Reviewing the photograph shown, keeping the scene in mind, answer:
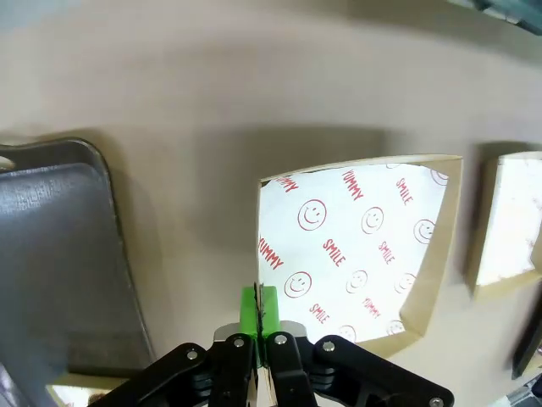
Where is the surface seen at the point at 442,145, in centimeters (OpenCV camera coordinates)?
(14.7, -5.3, 22.2)

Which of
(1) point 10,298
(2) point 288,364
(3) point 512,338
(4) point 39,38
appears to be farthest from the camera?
(3) point 512,338

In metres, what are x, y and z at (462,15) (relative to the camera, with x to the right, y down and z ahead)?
(0.170, -0.167, 0.187)

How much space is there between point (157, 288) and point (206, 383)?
16.0cm

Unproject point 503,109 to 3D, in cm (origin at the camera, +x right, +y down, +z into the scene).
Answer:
(22.5, -9.4, 21.8)

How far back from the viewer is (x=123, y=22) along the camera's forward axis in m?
0.171

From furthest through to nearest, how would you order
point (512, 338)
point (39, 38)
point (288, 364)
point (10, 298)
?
point (512, 338), point (10, 298), point (39, 38), point (288, 364)

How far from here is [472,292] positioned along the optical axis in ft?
0.810

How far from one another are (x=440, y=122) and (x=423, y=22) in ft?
0.274

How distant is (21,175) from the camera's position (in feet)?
0.638

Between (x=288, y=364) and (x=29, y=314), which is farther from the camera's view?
(x=29, y=314)

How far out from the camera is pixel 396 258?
0.191 metres

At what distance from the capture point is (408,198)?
0.179 meters

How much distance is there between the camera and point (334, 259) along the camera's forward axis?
174 millimetres

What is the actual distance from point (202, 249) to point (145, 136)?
0.309ft

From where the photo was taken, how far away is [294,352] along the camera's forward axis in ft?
0.301

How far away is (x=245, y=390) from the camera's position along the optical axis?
7.6cm

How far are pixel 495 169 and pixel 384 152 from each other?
110mm

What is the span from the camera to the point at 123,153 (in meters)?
0.201

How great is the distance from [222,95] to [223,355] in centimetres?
16.3

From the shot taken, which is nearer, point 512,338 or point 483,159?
point 483,159

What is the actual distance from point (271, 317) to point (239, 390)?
0.141ft

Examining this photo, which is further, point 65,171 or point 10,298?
point 10,298
